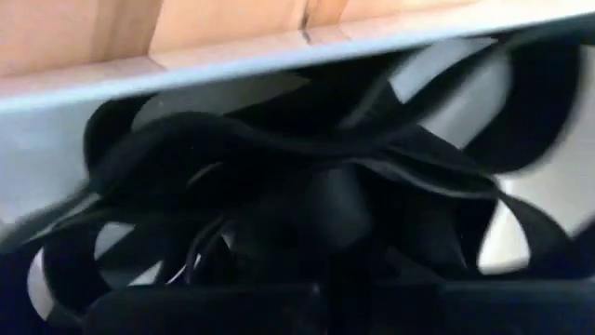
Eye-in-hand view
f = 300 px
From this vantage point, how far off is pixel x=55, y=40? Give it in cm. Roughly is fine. 7 centimeters
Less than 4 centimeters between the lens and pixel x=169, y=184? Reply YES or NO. NO
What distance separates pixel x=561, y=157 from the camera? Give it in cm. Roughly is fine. 12 centimeters
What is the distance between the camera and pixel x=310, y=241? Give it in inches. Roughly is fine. 3 inches
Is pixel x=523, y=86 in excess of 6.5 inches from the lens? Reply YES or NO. NO
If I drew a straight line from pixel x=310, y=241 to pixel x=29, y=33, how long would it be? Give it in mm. 85 millimeters
